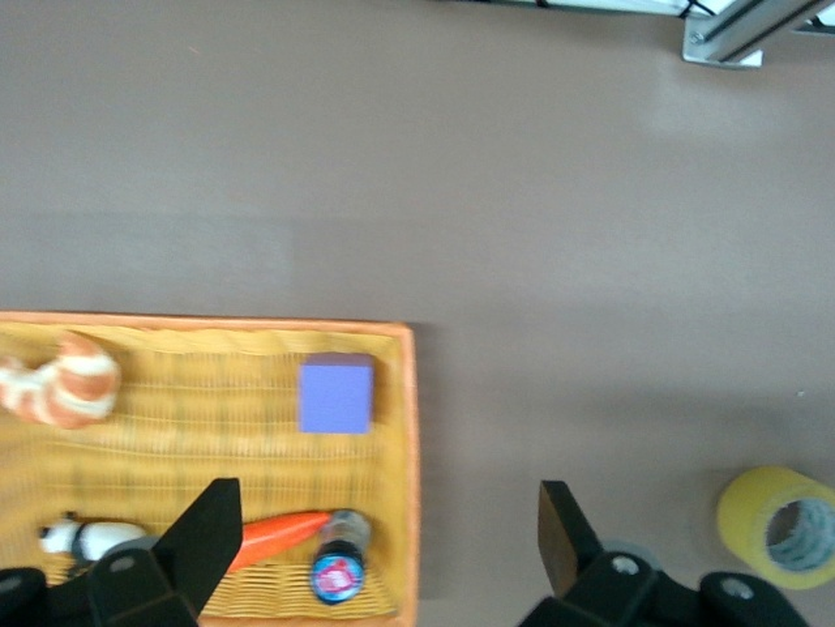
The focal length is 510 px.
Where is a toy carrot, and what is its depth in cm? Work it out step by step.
Pixel: (272, 533)
Opposite edges: (269, 518), (282, 551)
Size in the image = sqrt((282 - 269)**2 + (551 - 518)**2) = 35 px
Physical size ~ 3.3 cm
Distance = focal length * physical size / size in the image = 510 * 3.3 / 35 = 48.1 cm
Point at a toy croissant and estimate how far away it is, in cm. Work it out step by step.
Pixel: (59, 379)
Opposite edges: (60, 336), (60, 427)
Size in the image = 427 - 336 = 91 px
Physical size ~ 8.1 cm
Distance = focal length * physical size / size in the image = 510 * 8.1 / 91 = 45.4 cm
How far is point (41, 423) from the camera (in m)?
0.480
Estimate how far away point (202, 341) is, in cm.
46.5
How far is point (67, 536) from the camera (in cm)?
46.8
